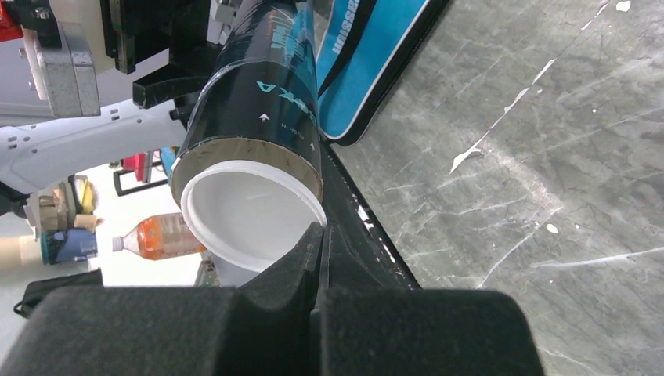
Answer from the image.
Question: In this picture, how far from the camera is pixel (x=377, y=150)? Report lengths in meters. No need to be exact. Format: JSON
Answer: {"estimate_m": 0.37}

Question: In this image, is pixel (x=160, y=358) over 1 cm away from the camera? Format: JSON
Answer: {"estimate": true}

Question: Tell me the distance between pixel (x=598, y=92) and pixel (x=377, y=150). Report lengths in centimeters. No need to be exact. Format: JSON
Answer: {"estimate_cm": 20}

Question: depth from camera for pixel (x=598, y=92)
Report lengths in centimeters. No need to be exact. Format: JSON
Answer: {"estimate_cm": 21}

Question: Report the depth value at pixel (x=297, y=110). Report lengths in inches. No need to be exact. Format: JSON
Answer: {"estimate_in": 6}

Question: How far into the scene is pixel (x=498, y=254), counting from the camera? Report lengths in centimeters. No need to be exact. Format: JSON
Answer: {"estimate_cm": 27}

